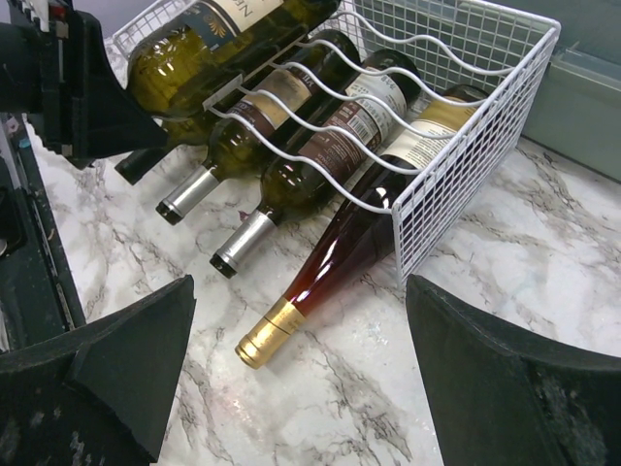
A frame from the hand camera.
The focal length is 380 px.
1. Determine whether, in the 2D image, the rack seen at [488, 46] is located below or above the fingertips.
Above
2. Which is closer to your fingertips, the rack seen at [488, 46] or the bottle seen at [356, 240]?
The bottle
